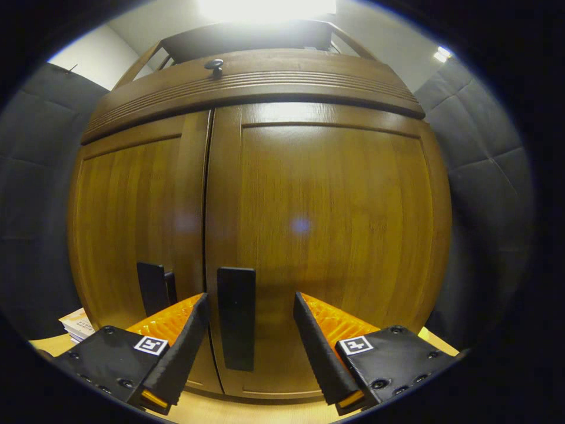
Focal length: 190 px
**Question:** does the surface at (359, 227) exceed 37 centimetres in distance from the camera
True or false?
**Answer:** False.

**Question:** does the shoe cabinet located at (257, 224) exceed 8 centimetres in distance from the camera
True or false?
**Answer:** True.

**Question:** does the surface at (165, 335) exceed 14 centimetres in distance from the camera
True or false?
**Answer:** False.

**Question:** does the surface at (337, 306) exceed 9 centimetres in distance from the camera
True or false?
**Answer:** True.

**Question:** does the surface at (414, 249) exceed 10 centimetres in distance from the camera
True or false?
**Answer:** True.

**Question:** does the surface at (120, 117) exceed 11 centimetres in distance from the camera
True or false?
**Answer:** True.

